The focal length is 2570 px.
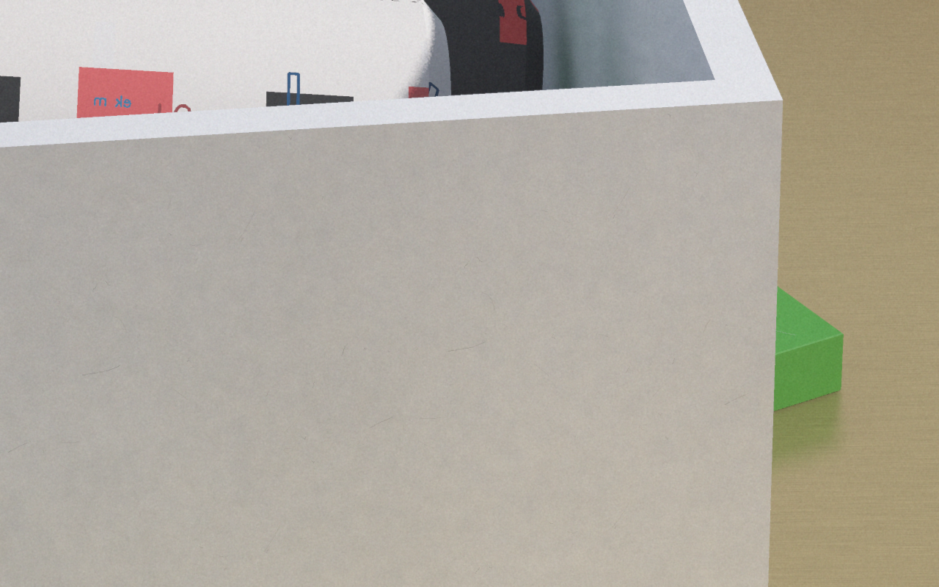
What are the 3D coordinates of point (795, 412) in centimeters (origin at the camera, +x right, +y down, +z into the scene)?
(8.7, 3.2, 68.7)

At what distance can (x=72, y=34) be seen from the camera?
0.57 m

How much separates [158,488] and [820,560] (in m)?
0.21

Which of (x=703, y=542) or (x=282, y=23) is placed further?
(x=282, y=23)

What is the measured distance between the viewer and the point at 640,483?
1.592 ft

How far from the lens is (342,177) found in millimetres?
450

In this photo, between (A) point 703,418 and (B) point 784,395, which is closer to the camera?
(A) point 703,418

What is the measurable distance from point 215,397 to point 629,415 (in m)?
0.08

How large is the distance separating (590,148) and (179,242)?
0.243ft

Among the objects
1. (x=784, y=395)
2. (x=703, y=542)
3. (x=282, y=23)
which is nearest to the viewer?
(x=703, y=542)

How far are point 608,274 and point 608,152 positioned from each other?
2.4 centimetres

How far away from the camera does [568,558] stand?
0.49 metres

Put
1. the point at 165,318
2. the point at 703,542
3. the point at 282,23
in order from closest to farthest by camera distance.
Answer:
the point at 165,318 → the point at 703,542 → the point at 282,23

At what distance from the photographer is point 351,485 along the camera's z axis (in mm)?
480

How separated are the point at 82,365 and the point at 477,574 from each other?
0.285 feet

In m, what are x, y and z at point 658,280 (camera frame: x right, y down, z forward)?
(0.034, -0.002, 0.465)

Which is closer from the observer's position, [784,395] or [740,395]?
[740,395]

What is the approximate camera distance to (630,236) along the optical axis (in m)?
0.46

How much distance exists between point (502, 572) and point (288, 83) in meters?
0.14

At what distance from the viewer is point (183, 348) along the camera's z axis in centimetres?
46.4

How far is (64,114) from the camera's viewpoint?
56.3 cm

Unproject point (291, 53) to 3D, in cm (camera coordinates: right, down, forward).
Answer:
(-4.0, -5.4, 57.6)

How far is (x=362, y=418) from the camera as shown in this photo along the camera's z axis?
47.4cm
